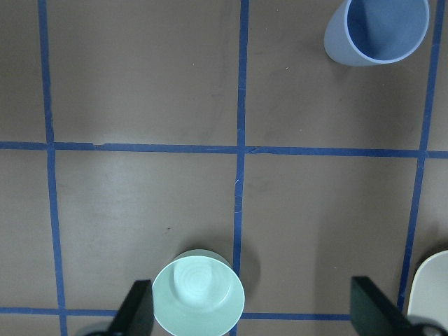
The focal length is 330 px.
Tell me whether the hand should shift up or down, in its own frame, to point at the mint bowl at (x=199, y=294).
Down

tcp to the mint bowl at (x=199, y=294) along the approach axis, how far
11.2 inches

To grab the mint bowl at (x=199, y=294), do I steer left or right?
Left

